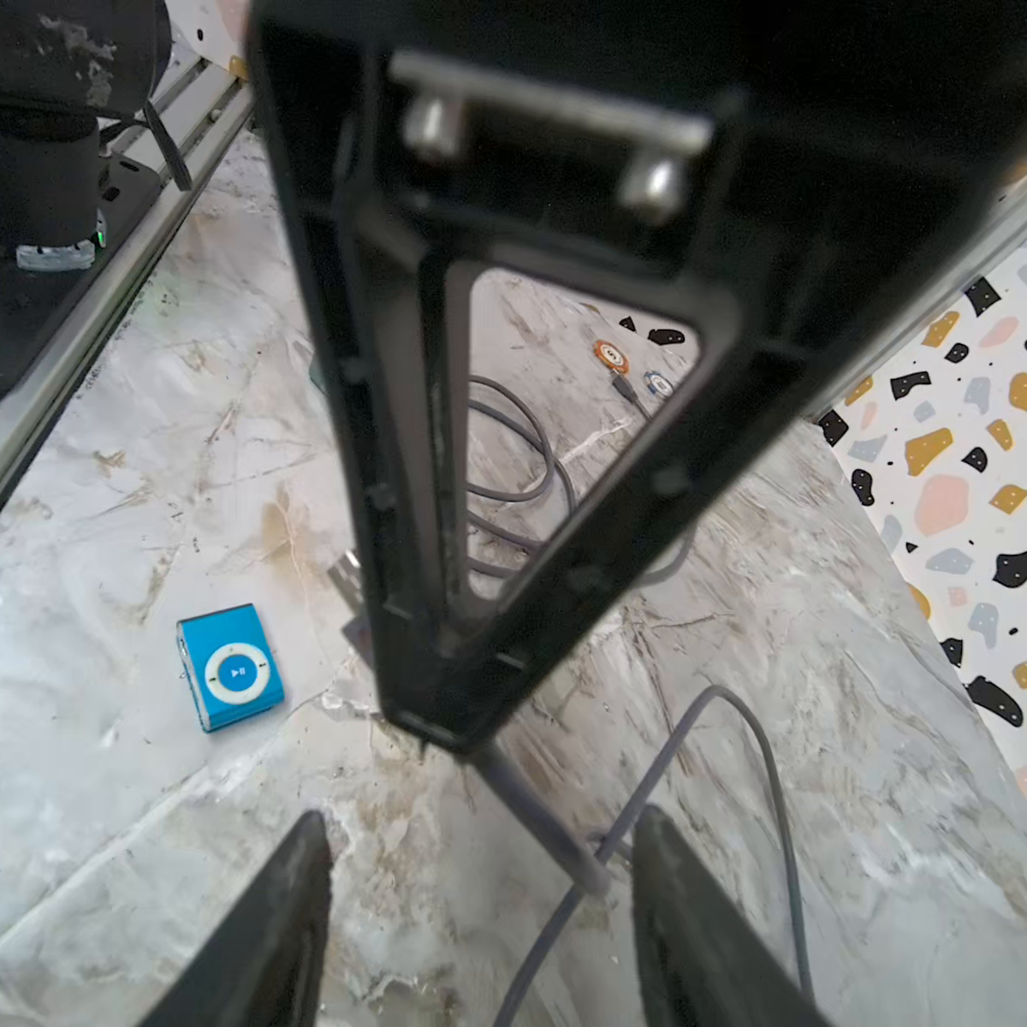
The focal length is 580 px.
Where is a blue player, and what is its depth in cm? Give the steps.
Position in the image: (231, 667)
Edge pixels: (215, 611), (247, 719)
Apparent size = √((247 - 215)² + (719 - 611)²) = 113 px
Actual size ≈ 4.1 cm
Distance from the camera = focal length · actual size / apparent size = 580 · 4.1 / 113 = 21.0 cm
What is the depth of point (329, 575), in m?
0.268
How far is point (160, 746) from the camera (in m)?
0.201
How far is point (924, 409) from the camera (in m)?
0.651
